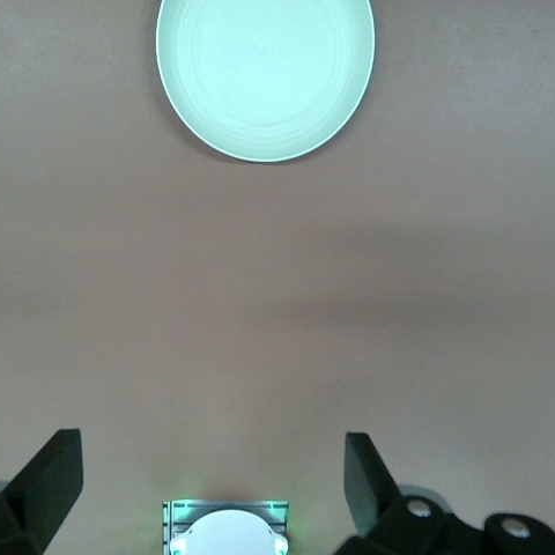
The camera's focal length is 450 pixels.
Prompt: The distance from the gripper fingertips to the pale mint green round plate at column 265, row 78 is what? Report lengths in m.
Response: 0.43 meters

